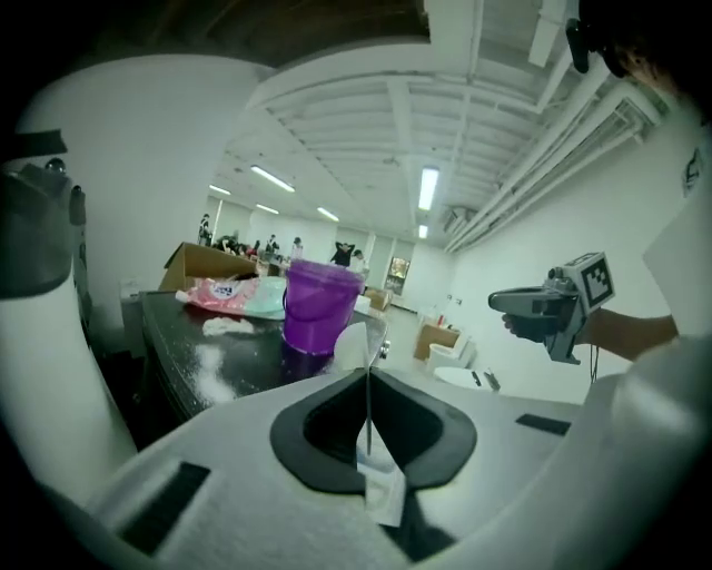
Prompt: Find out if point (415, 161) is farther than 10 feet from the camera
Return a boolean.
Response: False

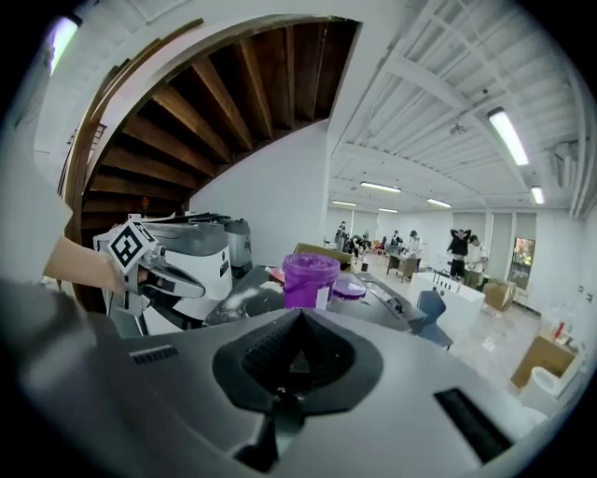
Prompt: Find out if point (212, 238) is farther than 3 feet from the camera
Return a boolean.
Response: False

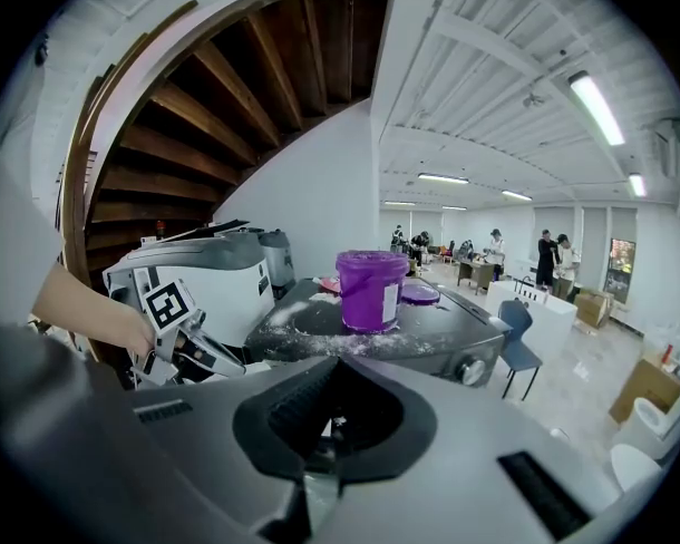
Prompt: Find out if point (277, 274) is farther than 5.8 feet from the camera
Return a boolean.
Response: False

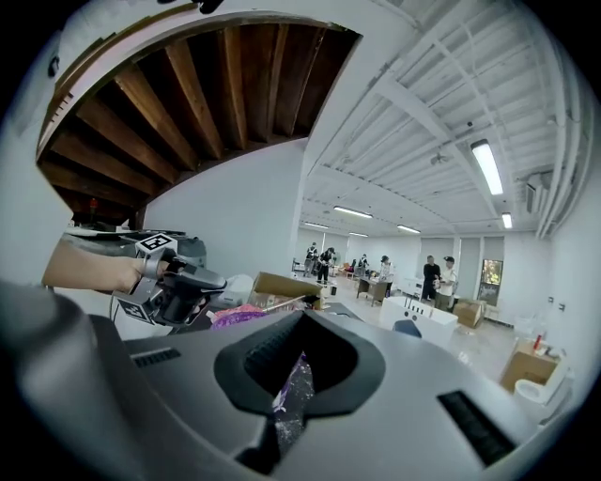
Prompt: Find out if point (356, 301) is farther than 5.9 feet from the camera
Return a boolean.
Response: True

